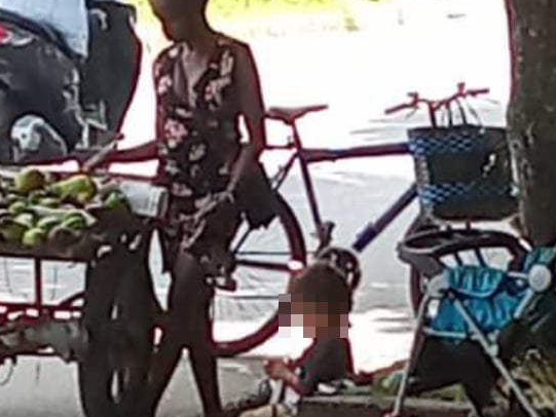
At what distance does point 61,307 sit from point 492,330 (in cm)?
213

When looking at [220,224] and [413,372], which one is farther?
[220,224]

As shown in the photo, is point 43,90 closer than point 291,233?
No

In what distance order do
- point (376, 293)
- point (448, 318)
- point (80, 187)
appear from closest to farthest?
point (448, 318) < point (80, 187) < point (376, 293)

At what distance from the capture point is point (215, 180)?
9140 mm

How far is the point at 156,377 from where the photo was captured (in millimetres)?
8877

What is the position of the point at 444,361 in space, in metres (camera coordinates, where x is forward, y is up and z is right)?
(7.39, -0.44, 0.48)

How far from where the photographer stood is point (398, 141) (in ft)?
55.3

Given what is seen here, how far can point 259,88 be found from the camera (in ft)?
30.1

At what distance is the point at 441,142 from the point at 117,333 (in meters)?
1.60

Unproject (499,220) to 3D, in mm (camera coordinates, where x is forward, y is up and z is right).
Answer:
(9682, -45, 837)

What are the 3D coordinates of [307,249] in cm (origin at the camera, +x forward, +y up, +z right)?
(1085, -17, 13)

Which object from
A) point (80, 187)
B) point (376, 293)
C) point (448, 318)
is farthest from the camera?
point (376, 293)

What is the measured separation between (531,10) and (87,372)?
194 cm

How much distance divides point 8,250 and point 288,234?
195 cm

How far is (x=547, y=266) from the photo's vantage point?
23.7ft

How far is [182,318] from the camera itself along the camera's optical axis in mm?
8874

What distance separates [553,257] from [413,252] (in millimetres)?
609

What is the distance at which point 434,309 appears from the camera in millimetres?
7389

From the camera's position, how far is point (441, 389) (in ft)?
25.3

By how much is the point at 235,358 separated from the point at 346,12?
16.6 meters

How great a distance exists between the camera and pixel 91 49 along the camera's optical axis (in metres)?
14.0
